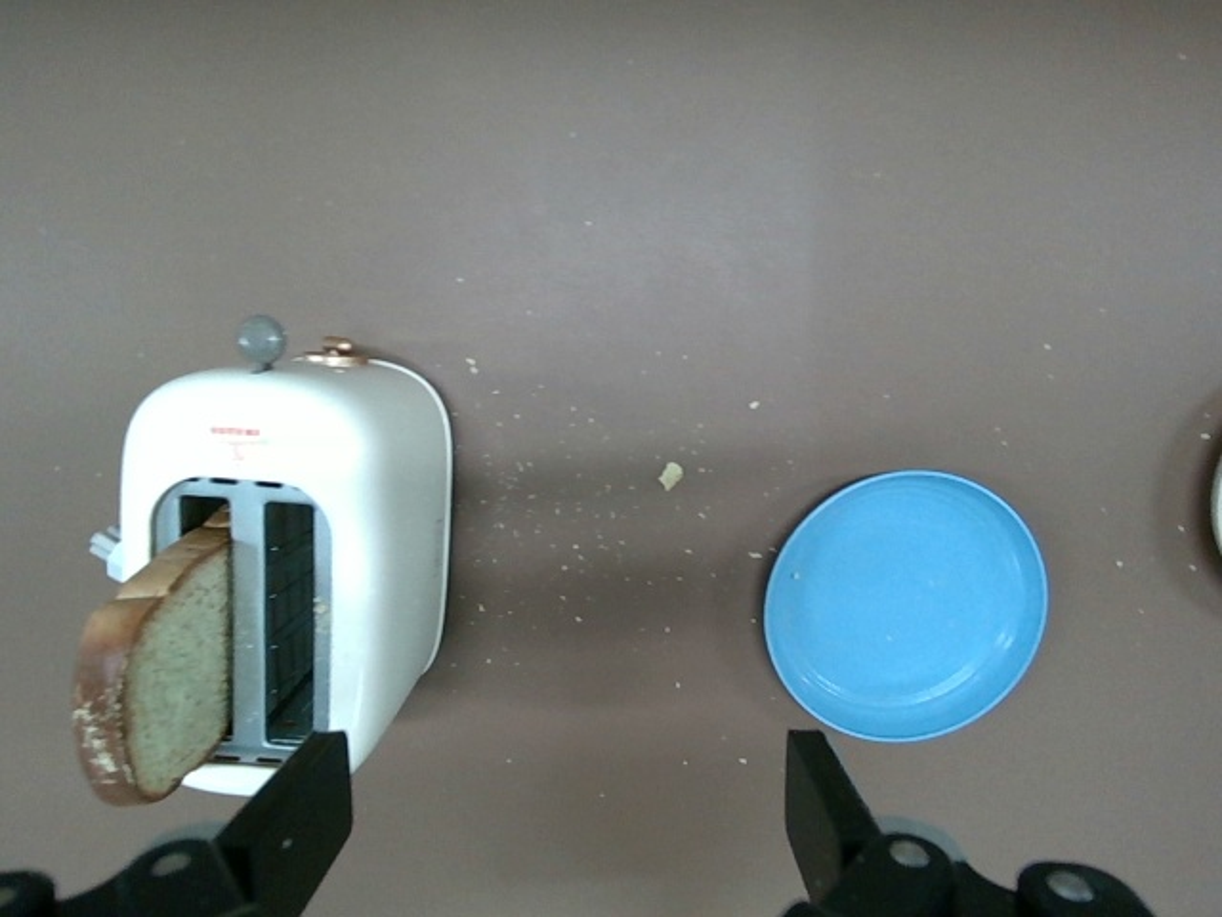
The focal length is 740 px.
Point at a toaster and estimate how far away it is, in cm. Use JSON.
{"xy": [325, 447], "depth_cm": 35.2}
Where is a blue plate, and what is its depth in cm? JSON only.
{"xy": [905, 606], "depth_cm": 53.1}
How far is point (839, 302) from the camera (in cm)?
50.1
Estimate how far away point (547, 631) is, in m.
0.538
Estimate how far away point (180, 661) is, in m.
0.333
